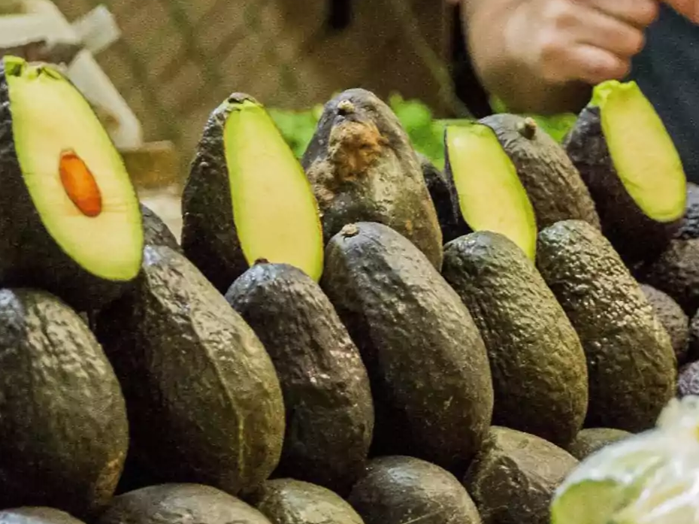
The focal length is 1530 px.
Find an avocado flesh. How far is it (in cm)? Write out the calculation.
Position in the image: (269, 193)
Endpoints: (237, 104), (314, 280)
Size in pixels = √((314 - 237)² + (280 - 104)²) = 192 px
Real size ≈ 8.7 cm
Depth = focal length × real size / size in pixels = 1530 × 8.7 / 192 = 69.3 cm
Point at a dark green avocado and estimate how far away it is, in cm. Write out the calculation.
Position in the image: (410, 346)
Endpoints: (356, 223), (464, 467)
Size in pixels = √((464 - 356)² + (467 - 223)²) = 267 px
Real size ≈ 11.8 cm
Depth = focal length × real size / size in pixels = 1530 × 11.8 / 267 = 67.6 cm
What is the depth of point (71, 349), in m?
0.60
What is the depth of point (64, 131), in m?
0.62
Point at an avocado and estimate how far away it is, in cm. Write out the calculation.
Position in the image: (52, 190)
Endpoints: (7, 56), (91, 309)
Size in pixels = √((91 - 7)² + (309 - 56)²) = 267 px
Real size ≈ 10.7 cm
Depth = focal length × real size / size in pixels = 1530 × 10.7 / 267 = 61.3 cm
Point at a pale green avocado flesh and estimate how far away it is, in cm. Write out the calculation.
Position in the image: (74, 172)
Endpoints: (15, 56), (125, 278)
Size in pixels = √((125 - 15)² + (278 - 56)²) = 248 px
Real size ≈ 10.1 cm
Depth = focal length × real size / size in pixels = 1530 × 10.1 / 248 = 62.3 cm
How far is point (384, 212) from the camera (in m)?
0.73
